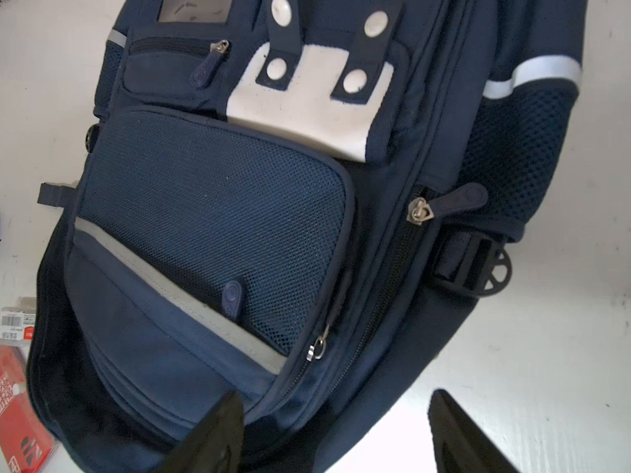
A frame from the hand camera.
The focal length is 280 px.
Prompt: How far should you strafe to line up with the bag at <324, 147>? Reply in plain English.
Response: Close to 3 mm to the left.

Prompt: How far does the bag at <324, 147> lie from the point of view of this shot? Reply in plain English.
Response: It's about 159 mm away.

